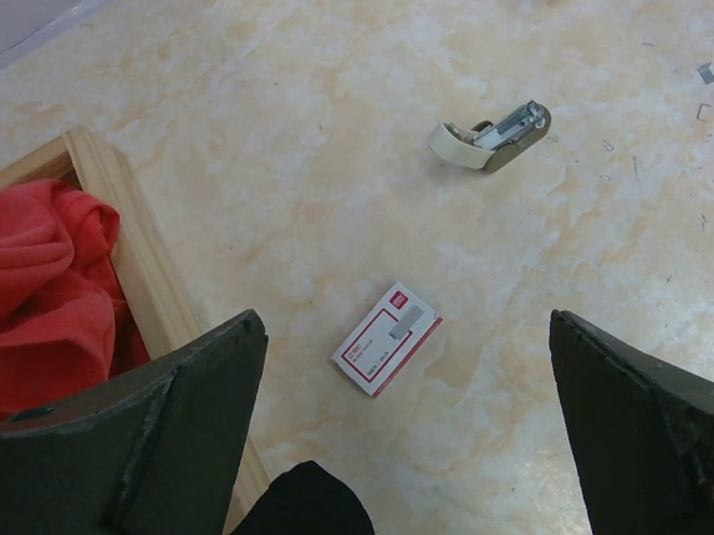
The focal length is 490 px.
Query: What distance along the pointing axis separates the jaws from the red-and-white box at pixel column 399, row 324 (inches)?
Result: 3.7 inches
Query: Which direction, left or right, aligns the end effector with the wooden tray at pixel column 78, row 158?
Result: left
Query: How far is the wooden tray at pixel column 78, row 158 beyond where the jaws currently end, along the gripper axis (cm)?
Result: 19.5 centimetres
